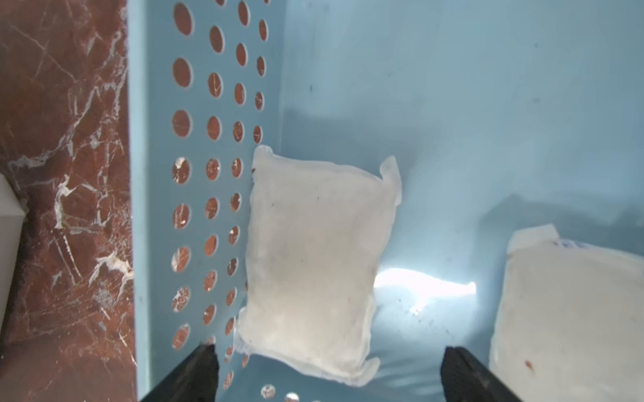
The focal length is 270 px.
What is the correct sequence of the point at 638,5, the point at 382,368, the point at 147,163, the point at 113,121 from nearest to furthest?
the point at 147,163
the point at 638,5
the point at 382,368
the point at 113,121

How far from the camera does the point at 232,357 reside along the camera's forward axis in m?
0.146

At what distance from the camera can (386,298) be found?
154 mm

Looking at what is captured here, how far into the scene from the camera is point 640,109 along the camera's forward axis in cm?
11.3

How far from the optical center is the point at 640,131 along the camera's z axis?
0.375 feet

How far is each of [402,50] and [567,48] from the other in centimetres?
7.1

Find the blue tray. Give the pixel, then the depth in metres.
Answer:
[495, 62], 0.125 metres

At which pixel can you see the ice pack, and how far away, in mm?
(315, 259), 130 mm

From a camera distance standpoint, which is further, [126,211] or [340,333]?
[126,211]

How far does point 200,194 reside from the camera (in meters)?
0.106

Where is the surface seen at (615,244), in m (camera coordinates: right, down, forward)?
(0.136, 0.019, 0.122)

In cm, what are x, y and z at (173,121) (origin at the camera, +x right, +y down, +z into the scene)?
(-4.9, -2.4, 9.1)

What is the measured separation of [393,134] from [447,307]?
92 mm

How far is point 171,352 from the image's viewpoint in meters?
0.103

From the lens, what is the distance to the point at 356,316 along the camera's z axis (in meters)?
0.128

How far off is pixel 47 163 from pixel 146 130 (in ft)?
0.657

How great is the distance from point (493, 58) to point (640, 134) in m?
0.069

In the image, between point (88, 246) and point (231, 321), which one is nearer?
point (231, 321)

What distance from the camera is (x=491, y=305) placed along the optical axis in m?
0.140
